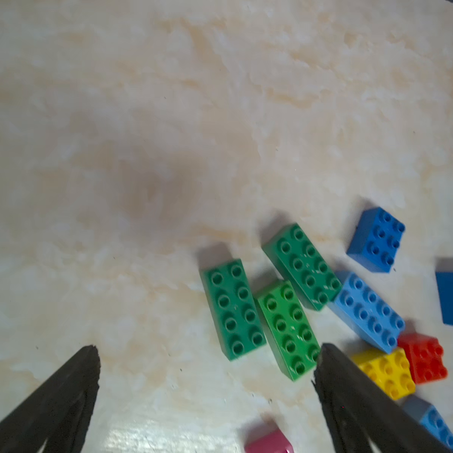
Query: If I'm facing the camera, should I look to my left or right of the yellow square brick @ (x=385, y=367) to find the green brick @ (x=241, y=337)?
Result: right
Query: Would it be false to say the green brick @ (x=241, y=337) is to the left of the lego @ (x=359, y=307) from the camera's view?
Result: no
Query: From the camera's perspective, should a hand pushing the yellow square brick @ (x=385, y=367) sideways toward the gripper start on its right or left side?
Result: right
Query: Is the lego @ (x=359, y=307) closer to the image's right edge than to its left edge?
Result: yes
